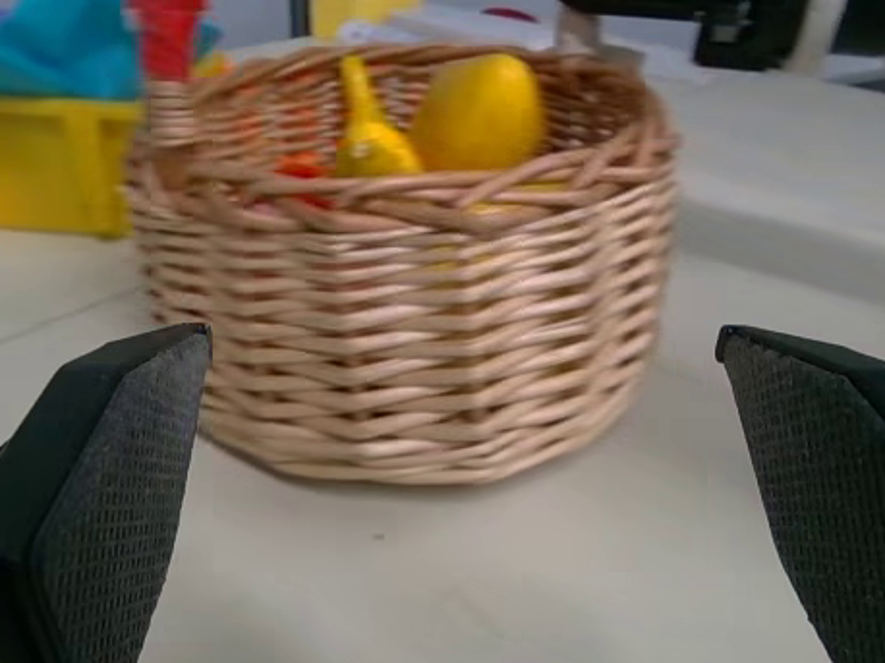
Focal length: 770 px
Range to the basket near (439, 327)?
8.8 inches
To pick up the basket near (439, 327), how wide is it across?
7.0 inches
